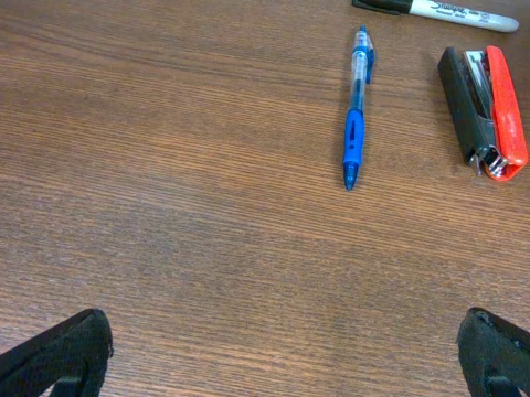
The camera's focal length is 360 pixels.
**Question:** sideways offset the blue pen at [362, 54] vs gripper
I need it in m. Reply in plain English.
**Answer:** Just about 0.053 meters to the right.

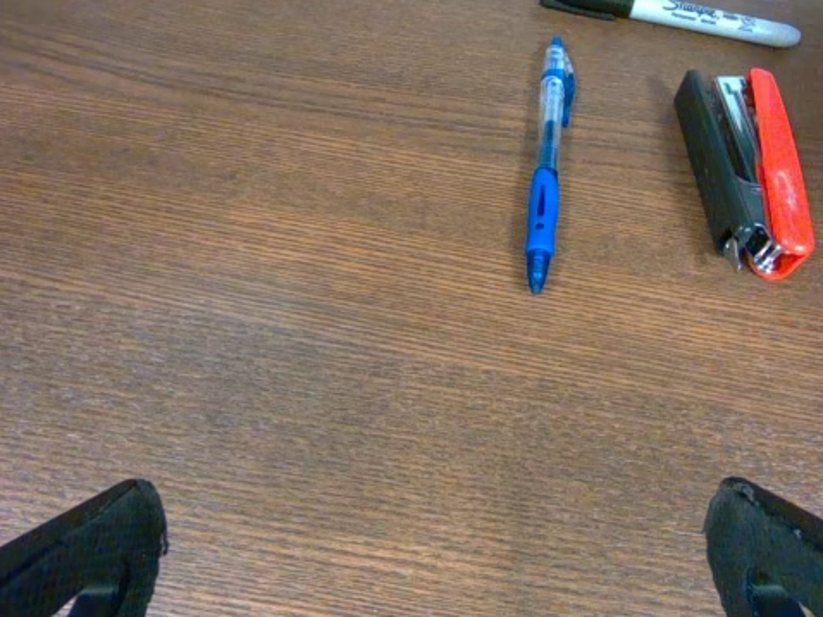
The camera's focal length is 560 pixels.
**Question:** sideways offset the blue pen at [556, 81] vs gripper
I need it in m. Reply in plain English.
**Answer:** Just about 0.053 meters to the right.

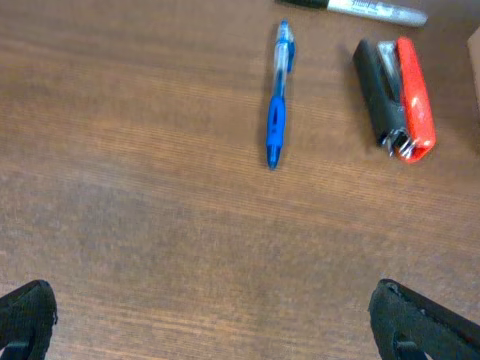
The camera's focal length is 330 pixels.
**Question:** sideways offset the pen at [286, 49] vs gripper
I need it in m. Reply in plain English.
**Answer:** Just about 0.055 meters to the right.

